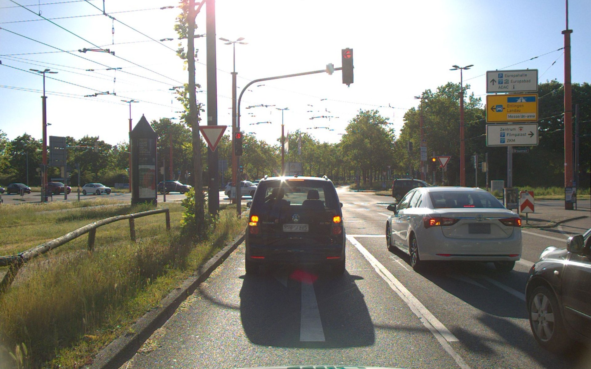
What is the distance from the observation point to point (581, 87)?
65.6 m

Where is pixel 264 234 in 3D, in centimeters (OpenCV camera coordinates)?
(-58, 81, 803)

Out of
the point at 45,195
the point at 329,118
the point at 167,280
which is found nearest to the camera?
the point at 167,280

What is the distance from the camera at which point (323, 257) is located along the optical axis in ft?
26.3

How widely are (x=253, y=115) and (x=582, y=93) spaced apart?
46.9 m

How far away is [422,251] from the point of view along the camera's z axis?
862 cm

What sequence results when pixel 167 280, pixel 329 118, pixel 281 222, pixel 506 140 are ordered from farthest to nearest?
pixel 329 118
pixel 506 140
pixel 281 222
pixel 167 280

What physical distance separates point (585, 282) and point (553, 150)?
6839 centimetres

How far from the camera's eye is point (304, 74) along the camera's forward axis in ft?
57.4

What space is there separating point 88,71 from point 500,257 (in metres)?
19.9

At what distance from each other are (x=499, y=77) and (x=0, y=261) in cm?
2171

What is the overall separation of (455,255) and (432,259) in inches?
16.7

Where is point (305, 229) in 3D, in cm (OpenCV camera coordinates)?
(8, 74, 800)

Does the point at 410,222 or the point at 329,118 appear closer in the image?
the point at 410,222

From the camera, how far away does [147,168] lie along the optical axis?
97.9ft

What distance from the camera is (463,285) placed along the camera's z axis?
766 cm

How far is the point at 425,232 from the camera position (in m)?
8.54

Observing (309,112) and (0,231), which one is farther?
(309,112)

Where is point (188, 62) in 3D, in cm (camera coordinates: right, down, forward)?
(-278, -284, 1240)

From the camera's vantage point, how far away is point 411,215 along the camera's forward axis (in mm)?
9548

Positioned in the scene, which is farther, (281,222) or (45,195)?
(45,195)

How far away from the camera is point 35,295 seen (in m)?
5.07

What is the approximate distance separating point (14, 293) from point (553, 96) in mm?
70714
